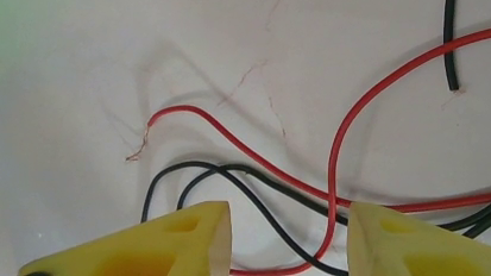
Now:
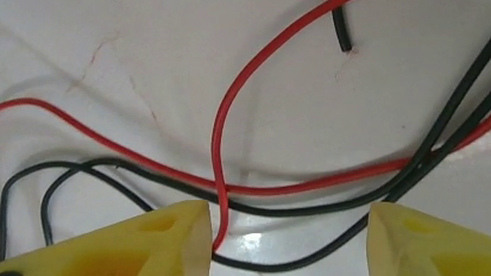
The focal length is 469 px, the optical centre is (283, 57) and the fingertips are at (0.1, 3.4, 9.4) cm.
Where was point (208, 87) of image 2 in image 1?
[332, 112]
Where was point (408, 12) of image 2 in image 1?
out of view
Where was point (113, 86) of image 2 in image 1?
[255, 103]
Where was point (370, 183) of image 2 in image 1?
[462, 213]
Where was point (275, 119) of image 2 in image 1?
[385, 145]
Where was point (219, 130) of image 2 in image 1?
[336, 148]
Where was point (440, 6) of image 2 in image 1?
out of view
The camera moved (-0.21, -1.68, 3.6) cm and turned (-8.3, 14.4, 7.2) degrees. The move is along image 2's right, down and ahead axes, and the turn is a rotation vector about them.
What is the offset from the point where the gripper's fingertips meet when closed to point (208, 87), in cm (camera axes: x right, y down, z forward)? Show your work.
In image 1: (332, 112)
Lens distortion: small
With the camera's turn undone = (332, 112) rotated by (8.3, -14.4, -7.2) degrees = (216, 45)
Disparity in y = 45 - 87 = -42 px
Pixels from centre = 45 - 57 = -12 px
Depth = (focal length * move down - pixels from centre * move ahead) / disparity = (469 * (-1.68) - (-12) * 3.6) / (-42) = (-787.92 - (-43.2)) / (-42) = -744.72 / (-42) = 17.7 cm
Right of the camera = (x - centre x) * depth / focal length = (208 - 283) * 17.7 / 469 = -2.8 cm
Down from the camera = (y - centre y) * depth / focal length = (87 - 57) * 17.7 / 469 = 1.1 cm
From the fingertips = (right, down, depth) - fingertips = (-2.8, 1.1, 17.7) - (0.1, 3.4, 9.4) = (-2.9, -2.3, 8.3) cm
Is that point where the fingertips would close? no
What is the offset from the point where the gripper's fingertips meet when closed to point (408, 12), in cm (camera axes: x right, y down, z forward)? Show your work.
In image 1: out of view, so can't triangulate
Depth: about 13.6 cm
Right of the camera = (x - centre x) * depth / focal length = (408 - 283) * 13.6 / 469 = 3.6 cm
Down from the camera = (y - centre y) * depth / focal length = (12 - 57) * 13.6 / 469 = -1.3 cm
From the fingertips = (right, down, depth) - fingertips = (3.6, -1.3, 13.6) - (0.1, 3.4, 9.4) = (3.5, -4.7, 4.2) cm
Is that point where the fingertips would close? no
